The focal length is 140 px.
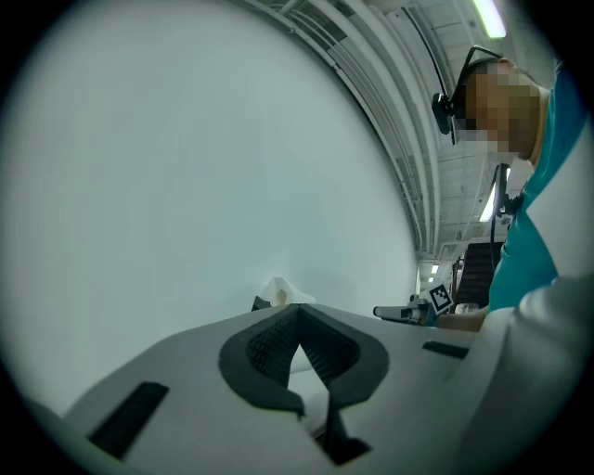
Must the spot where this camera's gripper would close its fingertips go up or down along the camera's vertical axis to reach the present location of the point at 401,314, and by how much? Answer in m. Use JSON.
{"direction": "down", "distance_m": 0.115}

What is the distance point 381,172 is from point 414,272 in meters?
2.93

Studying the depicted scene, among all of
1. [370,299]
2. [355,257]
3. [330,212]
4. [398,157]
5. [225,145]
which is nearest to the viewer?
[225,145]

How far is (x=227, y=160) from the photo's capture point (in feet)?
0.84

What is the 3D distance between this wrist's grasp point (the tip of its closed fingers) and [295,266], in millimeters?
260

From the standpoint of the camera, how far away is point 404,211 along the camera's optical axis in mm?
1712

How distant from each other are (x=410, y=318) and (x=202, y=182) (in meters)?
0.51

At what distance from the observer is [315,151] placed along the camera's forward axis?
0.45 metres

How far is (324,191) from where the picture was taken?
0.47 m

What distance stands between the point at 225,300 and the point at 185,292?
0.250 ft

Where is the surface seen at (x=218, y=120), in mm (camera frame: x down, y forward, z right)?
(-262, 235, -173)

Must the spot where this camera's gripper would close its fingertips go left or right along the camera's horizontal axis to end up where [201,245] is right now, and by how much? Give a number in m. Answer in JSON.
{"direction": "left", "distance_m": 0.176}

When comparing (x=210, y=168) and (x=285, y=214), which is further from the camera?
(x=285, y=214)

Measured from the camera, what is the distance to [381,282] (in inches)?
35.16

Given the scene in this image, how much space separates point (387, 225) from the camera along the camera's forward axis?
40.08 inches

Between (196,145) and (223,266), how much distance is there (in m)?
0.25

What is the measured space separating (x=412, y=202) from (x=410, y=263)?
1107 millimetres

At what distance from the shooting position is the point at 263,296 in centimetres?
29.3

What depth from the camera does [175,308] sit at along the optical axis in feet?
0.60

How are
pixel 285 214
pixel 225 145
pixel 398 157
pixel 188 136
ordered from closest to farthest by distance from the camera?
1. pixel 188 136
2. pixel 225 145
3. pixel 285 214
4. pixel 398 157

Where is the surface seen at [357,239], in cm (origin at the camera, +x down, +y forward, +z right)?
(1.3, 63.5, 29.4)

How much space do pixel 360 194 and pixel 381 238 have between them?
0.42 m

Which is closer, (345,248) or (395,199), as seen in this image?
(345,248)

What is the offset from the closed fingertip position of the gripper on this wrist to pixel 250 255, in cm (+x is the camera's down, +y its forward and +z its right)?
(-1.4, 17.6, -10.5)

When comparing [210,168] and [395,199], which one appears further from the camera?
[395,199]

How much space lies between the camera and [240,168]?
0.904ft

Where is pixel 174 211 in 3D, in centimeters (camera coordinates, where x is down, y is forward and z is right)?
(-4.3, 19.3, -20.6)
